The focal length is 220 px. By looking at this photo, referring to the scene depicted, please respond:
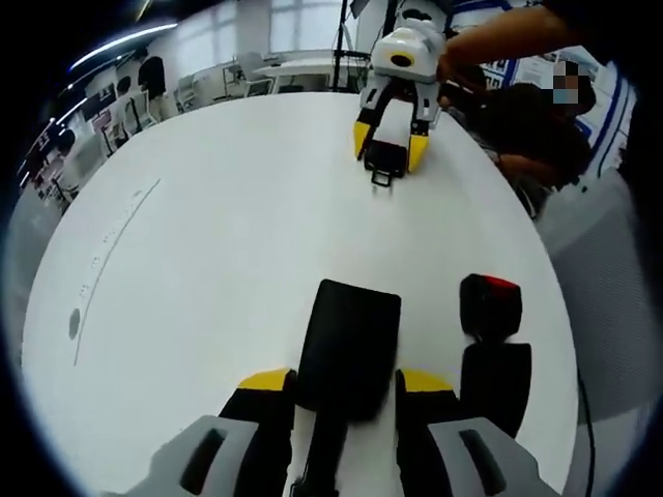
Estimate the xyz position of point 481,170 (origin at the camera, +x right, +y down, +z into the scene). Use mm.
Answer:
(225, -150, 277)

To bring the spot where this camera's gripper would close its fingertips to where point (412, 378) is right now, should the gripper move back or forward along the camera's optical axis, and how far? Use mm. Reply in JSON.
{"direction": "back", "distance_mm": 24}

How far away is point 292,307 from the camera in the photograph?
0.478 ft

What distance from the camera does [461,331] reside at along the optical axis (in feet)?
0.461

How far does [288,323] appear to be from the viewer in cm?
13.9

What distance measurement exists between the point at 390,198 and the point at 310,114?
27.7cm

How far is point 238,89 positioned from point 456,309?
4.257m

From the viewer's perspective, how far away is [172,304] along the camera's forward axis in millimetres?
136

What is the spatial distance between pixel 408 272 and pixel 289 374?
11.4 cm

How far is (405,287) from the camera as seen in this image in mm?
159

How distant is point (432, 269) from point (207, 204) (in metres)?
0.230

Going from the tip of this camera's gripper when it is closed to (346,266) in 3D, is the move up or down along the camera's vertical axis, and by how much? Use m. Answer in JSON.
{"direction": "up", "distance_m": 0.056}

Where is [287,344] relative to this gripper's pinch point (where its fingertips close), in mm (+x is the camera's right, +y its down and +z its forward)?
(-38, -7, 16)

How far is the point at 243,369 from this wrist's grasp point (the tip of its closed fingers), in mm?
67

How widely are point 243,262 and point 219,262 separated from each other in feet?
0.076

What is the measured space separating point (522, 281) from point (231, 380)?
0.270 meters

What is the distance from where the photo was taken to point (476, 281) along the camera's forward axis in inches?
5.42

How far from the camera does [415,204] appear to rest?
0.211 metres

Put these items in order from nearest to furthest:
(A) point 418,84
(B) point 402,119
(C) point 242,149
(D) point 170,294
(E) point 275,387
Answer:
1. (E) point 275,387
2. (D) point 170,294
3. (A) point 418,84
4. (C) point 242,149
5. (B) point 402,119

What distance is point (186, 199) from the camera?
20.2 centimetres

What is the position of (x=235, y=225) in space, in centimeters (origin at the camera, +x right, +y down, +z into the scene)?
(-9.7, -3.5, 18.2)

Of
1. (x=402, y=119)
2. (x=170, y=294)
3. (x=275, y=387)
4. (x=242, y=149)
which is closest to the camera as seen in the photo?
(x=275, y=387)

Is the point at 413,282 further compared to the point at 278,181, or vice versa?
the point at 278,181

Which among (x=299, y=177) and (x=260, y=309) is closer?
(x=260, y=309)

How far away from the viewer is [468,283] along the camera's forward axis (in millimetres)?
144

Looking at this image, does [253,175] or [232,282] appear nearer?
[232,282]

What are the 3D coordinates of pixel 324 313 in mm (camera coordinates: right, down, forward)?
(-9, 26, 113)
